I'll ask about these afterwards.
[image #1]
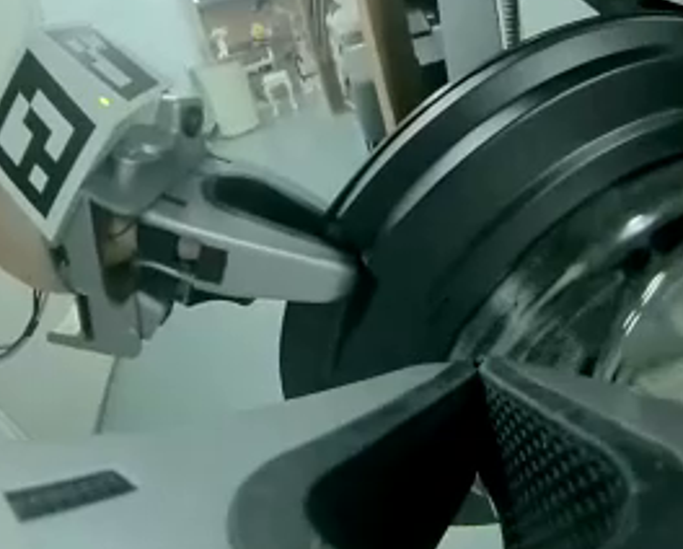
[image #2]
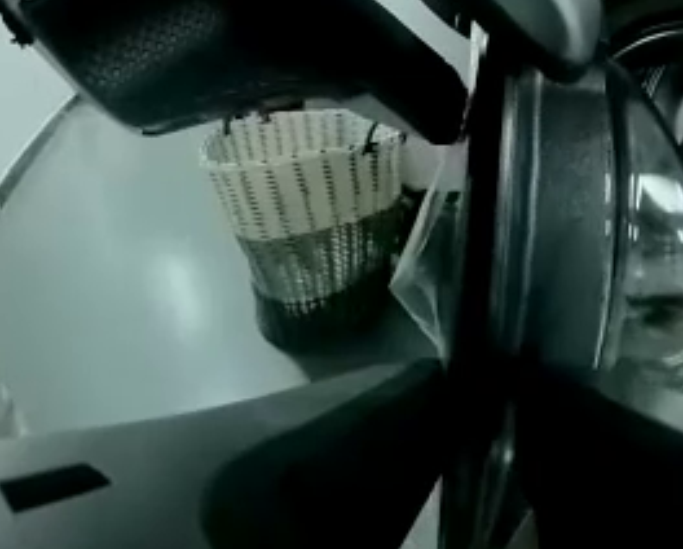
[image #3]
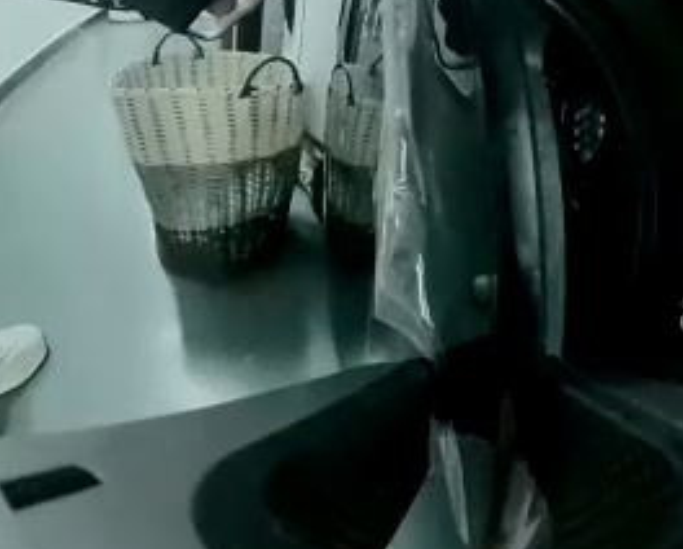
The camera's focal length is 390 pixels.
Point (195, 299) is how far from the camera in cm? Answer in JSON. {"result_cm": 88}
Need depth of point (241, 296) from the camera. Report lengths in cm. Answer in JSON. {"result_cm": 89}
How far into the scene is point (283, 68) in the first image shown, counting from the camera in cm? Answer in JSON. {"result_cm": 364}
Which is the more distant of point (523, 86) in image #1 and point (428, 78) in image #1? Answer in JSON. {"result": "point (428, 78) in image #1"}
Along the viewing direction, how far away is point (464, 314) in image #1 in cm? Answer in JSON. {"result_cm": 20}
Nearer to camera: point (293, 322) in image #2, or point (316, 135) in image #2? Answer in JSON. {"result": "point (293, 322) in image #2"}
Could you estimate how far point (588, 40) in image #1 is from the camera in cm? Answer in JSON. {"result_cm": 14}
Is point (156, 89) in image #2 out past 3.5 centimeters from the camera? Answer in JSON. {"result": true}
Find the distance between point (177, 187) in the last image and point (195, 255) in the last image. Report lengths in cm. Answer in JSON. {"result_cm": 17}
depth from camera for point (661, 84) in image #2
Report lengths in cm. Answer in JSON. {"result_cm": 55}
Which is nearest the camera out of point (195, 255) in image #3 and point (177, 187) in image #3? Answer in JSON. {"result": "point (177, 187) in image #3"}
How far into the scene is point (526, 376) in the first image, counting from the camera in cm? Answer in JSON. {"result_cm": 10}
